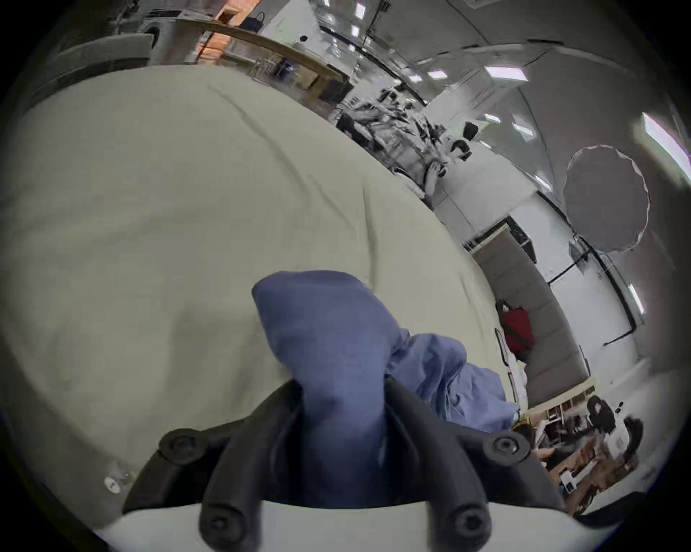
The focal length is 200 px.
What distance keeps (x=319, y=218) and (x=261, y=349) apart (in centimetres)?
18.3

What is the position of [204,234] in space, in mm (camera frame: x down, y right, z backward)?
(-34, -112, -136)

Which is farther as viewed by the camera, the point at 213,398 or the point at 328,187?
the point at 328,187

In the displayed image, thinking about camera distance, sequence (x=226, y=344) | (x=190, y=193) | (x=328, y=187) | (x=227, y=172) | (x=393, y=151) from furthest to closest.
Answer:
(x=393, y=151), (x=328, y=187), (x=227, y=172), (x=190, y=193), (x=226, y=344)

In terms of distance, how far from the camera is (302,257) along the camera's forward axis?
0.195 meters

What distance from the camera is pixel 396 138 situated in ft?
12.491

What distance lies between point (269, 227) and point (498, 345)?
0.835 metres

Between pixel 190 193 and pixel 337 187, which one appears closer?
pixel 190 193

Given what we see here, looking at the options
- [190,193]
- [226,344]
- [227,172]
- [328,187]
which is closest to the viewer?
[226,344]

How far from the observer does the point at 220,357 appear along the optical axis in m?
0.103

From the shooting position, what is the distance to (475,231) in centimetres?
257.2

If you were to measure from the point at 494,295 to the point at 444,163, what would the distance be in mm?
1829

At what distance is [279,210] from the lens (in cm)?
21.2

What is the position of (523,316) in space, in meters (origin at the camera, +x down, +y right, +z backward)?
(0.209, 0.921, -0.787)

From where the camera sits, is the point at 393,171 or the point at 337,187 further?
the point at 393,171

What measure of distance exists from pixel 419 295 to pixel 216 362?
1.002ft

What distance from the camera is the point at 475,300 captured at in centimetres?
64.6

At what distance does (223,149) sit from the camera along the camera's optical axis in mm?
204

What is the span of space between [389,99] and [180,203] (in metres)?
3.834

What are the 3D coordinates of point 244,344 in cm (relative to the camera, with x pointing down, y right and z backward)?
(4.4, -6.5, -11.7)

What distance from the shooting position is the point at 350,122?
111.86 inches

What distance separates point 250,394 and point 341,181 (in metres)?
0.396

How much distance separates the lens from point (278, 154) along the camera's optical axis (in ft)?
0.945
